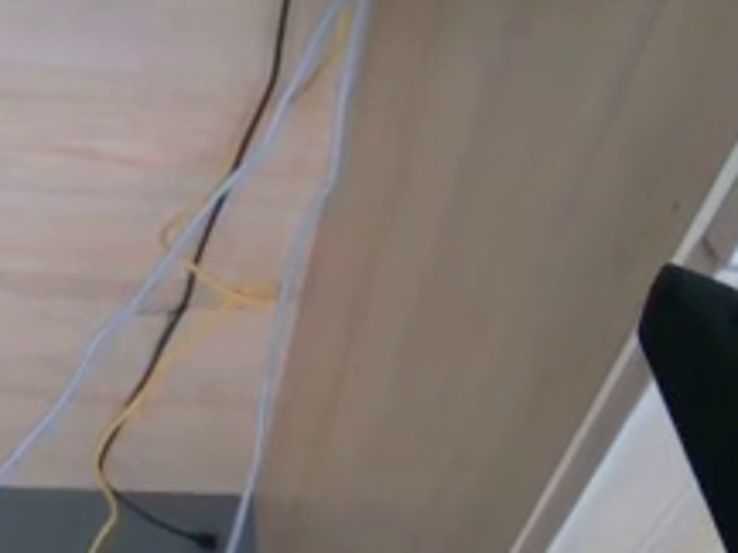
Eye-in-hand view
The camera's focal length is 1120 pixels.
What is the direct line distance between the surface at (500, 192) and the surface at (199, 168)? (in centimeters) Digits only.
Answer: 39.5
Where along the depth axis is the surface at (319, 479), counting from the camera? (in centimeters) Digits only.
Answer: 91.7
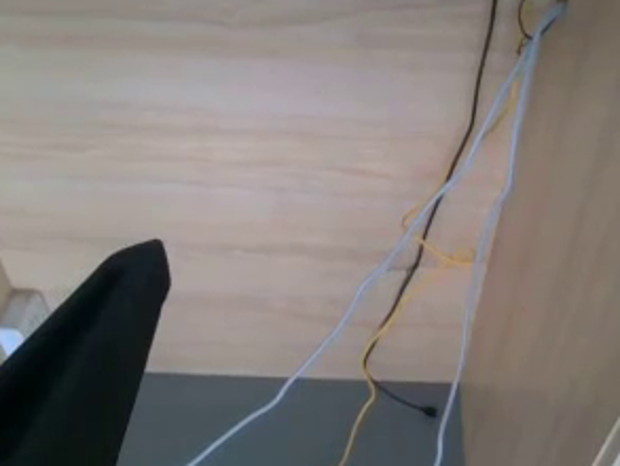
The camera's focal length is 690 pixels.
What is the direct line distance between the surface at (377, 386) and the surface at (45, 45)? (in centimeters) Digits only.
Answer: 70.4
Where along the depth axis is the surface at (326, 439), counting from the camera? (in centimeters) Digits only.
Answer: 112.8
